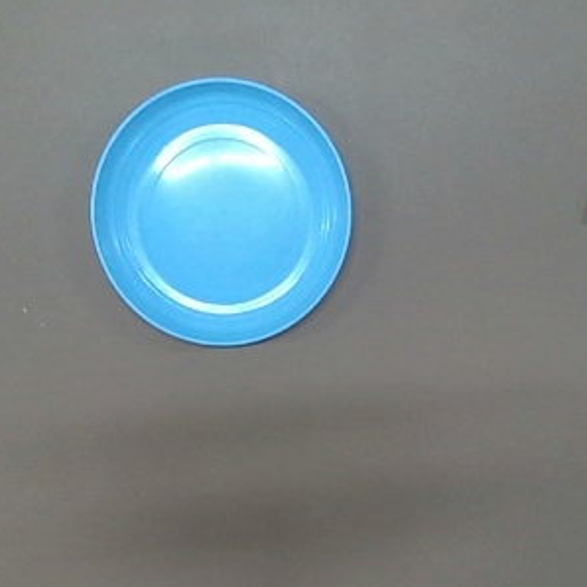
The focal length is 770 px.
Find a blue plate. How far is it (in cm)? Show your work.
Position in the image: (221, 194)
Edge pixels: (127, 118), (314, 305)
Apparent size = √((314 - 127)² + (305 - 118)²) = 264 px
Actual size ≈ 19.8 cm
Depth = focal length × actual size / apparent size = 770 × 19.8 / 264 = 57.8 cm
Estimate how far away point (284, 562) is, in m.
0.668
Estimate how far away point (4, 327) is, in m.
0.624
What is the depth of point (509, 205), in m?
0.592
